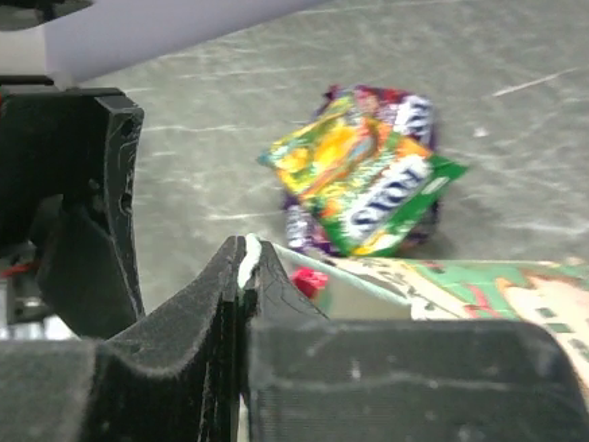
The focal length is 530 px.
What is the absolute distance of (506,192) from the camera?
542 millimetres

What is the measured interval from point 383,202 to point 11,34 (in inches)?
13.95

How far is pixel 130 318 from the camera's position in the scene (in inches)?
8.25

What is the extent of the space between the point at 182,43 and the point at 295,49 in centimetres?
18.1

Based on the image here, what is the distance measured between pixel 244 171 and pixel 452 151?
0.23 meters

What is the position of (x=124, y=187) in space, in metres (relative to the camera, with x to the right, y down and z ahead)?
(-0.068, -0.013, 0.209)

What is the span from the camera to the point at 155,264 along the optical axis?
53.9 centimetres

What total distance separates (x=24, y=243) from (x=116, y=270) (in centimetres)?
4.8

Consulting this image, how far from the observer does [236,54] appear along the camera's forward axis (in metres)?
0.72

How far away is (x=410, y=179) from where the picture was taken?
1.577 feet

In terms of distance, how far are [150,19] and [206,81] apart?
0.438ft

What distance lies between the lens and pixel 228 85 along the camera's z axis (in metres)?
0.69

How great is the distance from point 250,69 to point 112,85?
19.5 centimetres

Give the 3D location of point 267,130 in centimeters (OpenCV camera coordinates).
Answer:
(-3.3, -10.9, 63.0)

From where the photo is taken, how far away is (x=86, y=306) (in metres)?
0.21

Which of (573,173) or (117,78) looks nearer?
(573,173)

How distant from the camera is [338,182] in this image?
0.49 meters

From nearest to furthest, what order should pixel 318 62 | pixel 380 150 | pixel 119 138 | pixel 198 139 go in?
pixel 119 138 < pixel 380 150 < pixel 198 139 < pixel 318 62

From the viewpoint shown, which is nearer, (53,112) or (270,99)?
(53,112)

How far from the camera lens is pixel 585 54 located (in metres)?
0.64

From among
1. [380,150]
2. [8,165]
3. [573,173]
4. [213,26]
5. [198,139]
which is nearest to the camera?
[8,165]

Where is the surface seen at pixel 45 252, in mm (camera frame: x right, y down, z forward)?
(-104, 13, 217)

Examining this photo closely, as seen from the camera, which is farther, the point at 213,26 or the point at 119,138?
the point at 213,26
